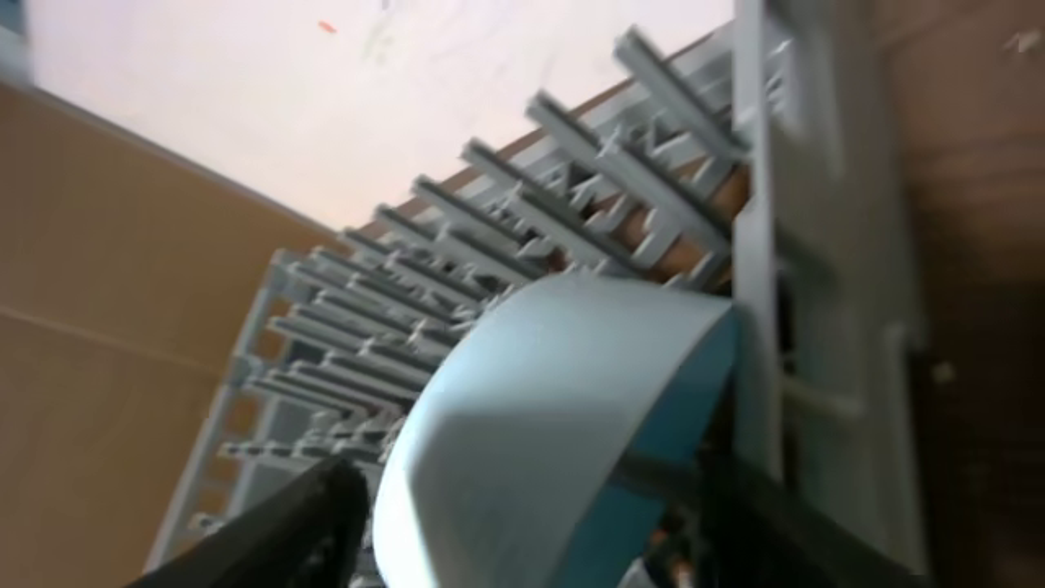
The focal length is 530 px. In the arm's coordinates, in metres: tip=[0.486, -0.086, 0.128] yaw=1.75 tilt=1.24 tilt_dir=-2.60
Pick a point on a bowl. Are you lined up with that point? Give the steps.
Bowl: at (555, 410)
Going straight down, the gripper lands at: (521, 482)
Gap right in the picture ≈ 0.011 m
Gap up in the picture ≈ 0.010 m
Picture right, in the arm's axes = (cos(yaw), sin(yaw)) = (cos(1.75), sin(1.75)) = (-0.178, 0.984)
Picture up, in the arm's axes = (-sin(yaw), cos(yaw)) = (-0.984, -0.178)
Move = gap right · picture right + gap up · picture up = 0.011 · (-0.178, 0.984) + 0.010 · (-0.984, -0.178) = (-0.012, 0.009) m
Target = tip + move = (0.486, -0.086) + (-0.012, 0.009) = (0.474, -0.077) m
Distance to move = √((-0.012)² + 0.009²) = 0.015 m
Lined up (within 0.02 m)? 0.015 < 0.02, so yes
